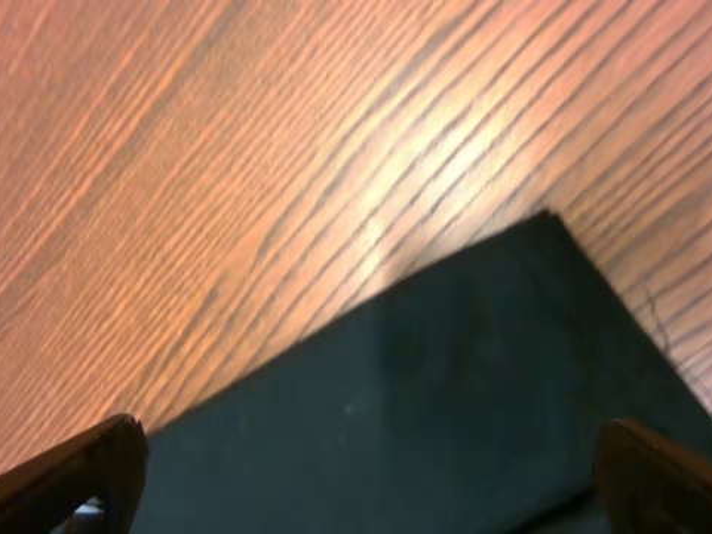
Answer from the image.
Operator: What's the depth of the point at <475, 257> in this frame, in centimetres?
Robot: 20.7 centimetres
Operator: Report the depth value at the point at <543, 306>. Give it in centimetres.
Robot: 20.1 centimetres
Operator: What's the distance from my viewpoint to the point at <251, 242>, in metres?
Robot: 0.240 metres
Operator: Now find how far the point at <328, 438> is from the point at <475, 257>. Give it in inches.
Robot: 4.6 inches
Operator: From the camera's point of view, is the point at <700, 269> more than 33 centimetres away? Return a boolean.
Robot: false
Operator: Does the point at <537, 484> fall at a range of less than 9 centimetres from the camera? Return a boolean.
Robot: false
